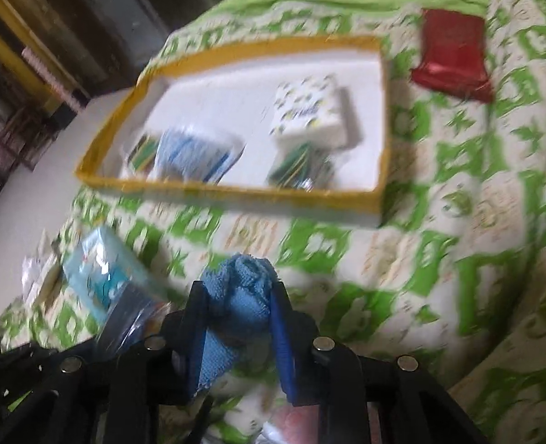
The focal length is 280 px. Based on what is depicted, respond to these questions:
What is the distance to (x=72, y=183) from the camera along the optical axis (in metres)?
1.37

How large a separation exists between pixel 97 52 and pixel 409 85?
86.78 inches

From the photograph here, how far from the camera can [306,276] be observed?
6.65 inches

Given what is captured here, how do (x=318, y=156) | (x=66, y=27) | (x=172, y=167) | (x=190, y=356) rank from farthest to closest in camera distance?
(x=66, y=27) > (x=172, y=167) > (x=318, y=156) > (x=190, y=356)

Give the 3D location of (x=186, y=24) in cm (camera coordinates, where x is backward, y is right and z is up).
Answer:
(-111.6, -40.5, 100.3)

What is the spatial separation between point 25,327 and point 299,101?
1.203 feet

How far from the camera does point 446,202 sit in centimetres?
14.8

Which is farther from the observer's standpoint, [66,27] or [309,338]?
[66,27]

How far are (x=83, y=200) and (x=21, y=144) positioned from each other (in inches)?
112.87

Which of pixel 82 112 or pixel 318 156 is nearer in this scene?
pixel 318 156

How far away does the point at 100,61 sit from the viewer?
158.8cm

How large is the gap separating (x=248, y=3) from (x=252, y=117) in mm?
230

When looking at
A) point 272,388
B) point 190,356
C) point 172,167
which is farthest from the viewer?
point 172,167

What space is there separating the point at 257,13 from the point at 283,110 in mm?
244

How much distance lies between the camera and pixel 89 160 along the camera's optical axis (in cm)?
25.5

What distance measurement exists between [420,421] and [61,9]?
238.1cm

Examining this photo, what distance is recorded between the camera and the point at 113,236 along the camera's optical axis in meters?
0.18

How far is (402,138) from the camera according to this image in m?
0.19

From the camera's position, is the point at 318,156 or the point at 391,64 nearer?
the point at 318,156

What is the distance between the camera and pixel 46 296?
220 millimetres

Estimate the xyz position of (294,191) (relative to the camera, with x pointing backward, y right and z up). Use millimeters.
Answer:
(-153, 12, 16)

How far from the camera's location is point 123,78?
1706 millimetres

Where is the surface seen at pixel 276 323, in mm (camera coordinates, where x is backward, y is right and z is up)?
(-97, 2, -36)
